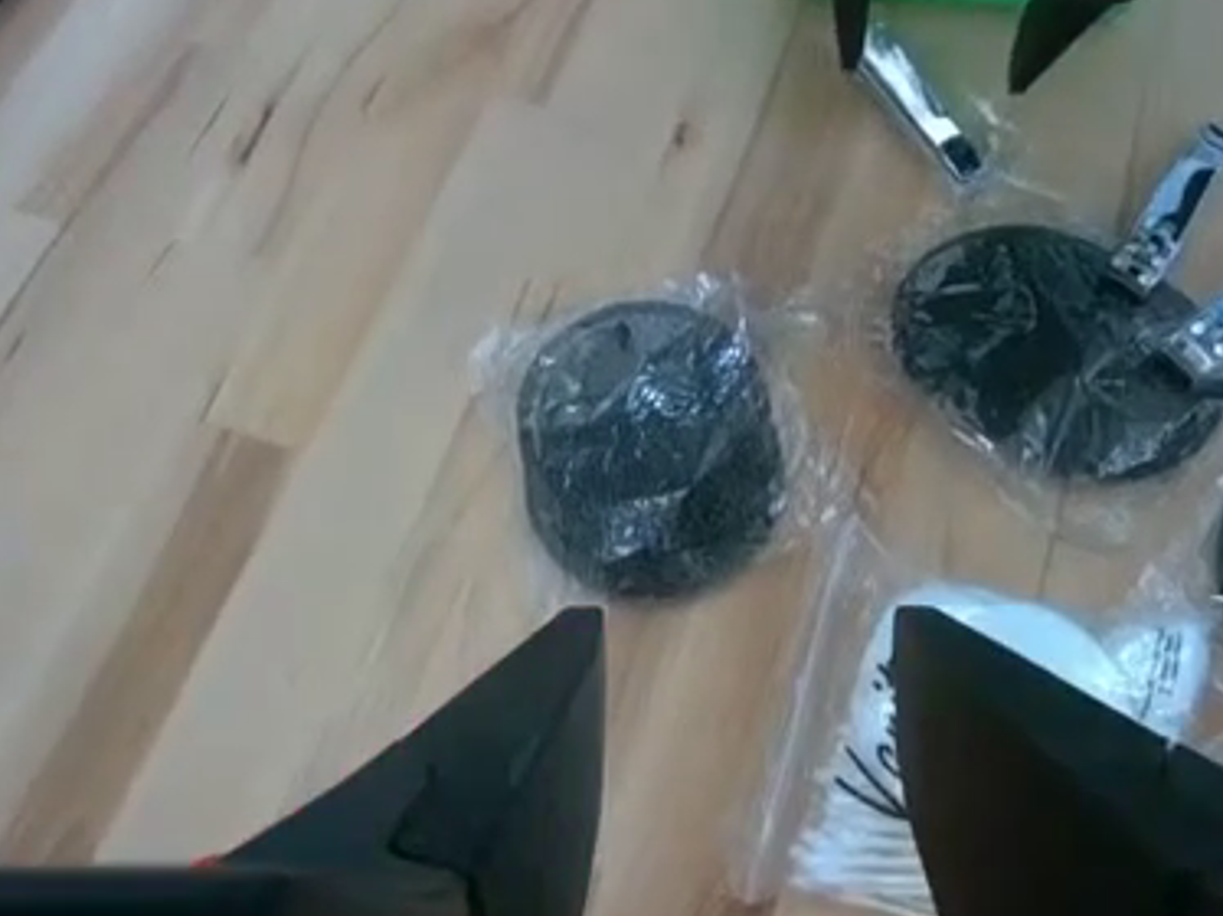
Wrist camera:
**Question:** Measure longest side of the black round disc near column 1021, row 332. In millimeters, please. No need to be exact.
**Answer:** 96

**Question:** In this picture, how far from the camera is the black round disc near column 1021, row 332? In millimeters, please. No need to be exact.
**Answer:** 306

